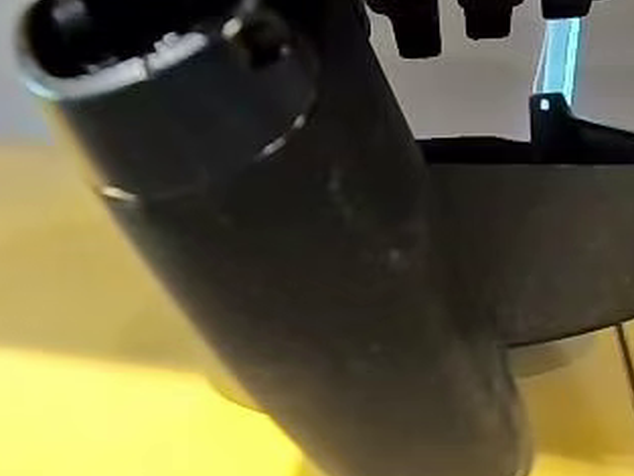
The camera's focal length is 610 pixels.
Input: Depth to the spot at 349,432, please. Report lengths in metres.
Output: That's 0.077 m.
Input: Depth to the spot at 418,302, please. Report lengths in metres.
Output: That's 0.070 m.
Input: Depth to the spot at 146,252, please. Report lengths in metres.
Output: That's 0.065 m.
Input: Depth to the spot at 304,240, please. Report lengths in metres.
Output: That's 0.062 m.
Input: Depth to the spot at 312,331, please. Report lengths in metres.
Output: That's 0.066 m.
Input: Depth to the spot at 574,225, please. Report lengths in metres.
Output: That's 0.095 m.
